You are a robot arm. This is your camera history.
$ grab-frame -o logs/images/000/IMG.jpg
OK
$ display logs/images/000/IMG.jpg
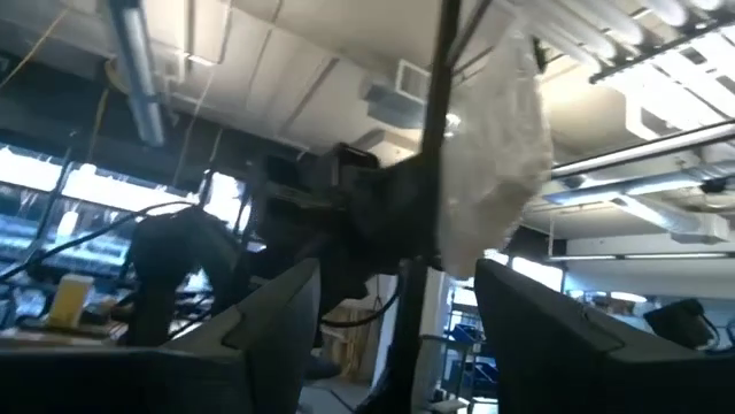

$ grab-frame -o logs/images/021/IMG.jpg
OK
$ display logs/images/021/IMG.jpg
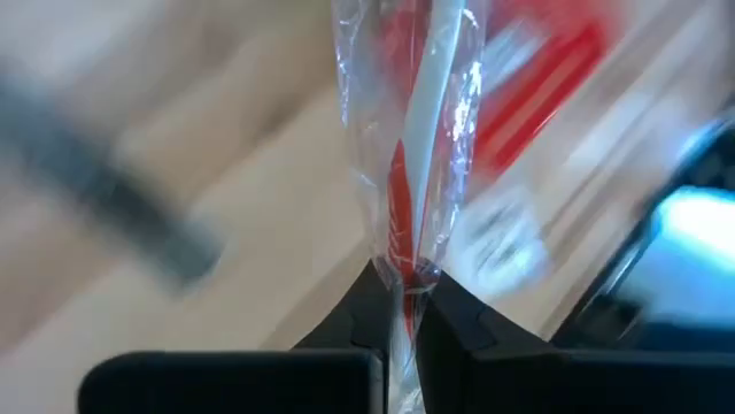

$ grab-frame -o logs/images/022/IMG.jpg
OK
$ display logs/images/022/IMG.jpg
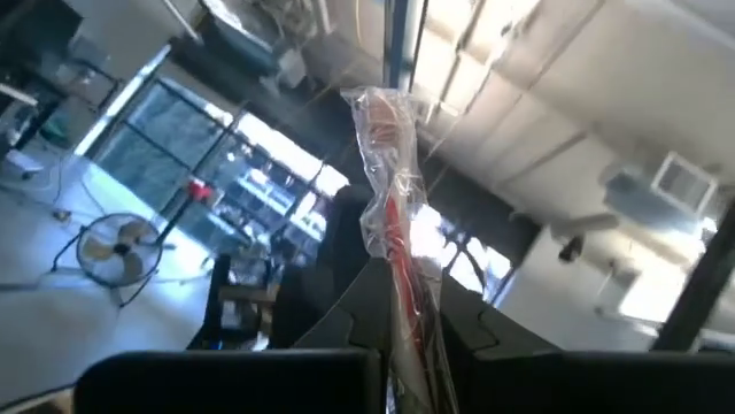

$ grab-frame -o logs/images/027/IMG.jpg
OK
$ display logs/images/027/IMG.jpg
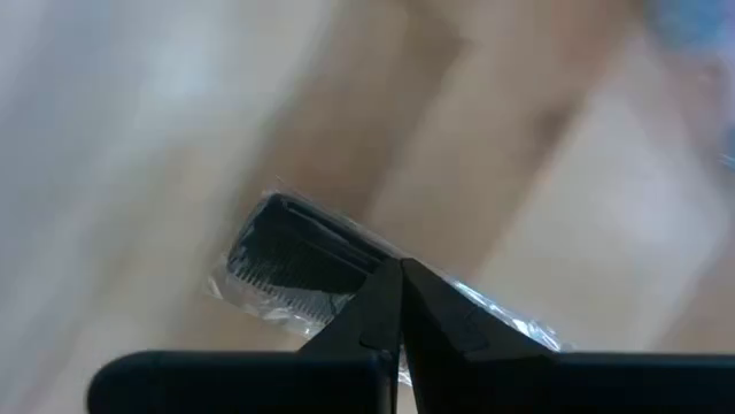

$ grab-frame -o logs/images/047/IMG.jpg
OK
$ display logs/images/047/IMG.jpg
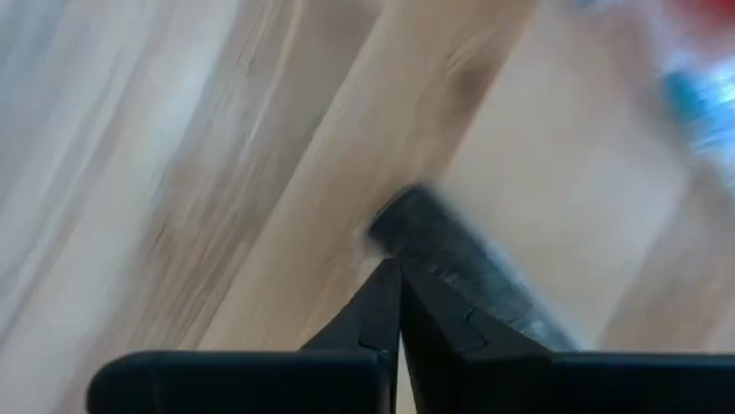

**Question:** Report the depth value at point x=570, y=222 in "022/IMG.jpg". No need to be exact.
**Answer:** 4.1m

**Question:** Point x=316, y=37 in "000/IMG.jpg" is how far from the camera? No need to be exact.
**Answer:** 3.0m

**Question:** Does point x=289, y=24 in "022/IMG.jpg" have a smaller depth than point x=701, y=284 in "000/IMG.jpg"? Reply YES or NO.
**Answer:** YES

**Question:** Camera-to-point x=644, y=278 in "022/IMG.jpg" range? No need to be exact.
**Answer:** 3.7m

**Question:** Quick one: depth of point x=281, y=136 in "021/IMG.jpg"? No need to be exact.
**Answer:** 0.2m

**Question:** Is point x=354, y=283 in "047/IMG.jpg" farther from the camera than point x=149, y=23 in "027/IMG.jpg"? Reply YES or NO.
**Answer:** YES

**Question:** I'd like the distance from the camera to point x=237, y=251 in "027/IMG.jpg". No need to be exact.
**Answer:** 0.1m

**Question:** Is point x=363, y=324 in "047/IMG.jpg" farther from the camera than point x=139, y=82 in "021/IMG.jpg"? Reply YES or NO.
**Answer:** NO

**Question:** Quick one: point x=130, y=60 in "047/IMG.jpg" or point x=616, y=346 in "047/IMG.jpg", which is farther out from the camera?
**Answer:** point x=616, y=346 in "047/IMG.jpg"

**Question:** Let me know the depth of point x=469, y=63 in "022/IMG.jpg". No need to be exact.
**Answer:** 2.9m

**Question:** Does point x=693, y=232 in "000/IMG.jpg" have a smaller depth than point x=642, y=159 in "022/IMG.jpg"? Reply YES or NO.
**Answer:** NO

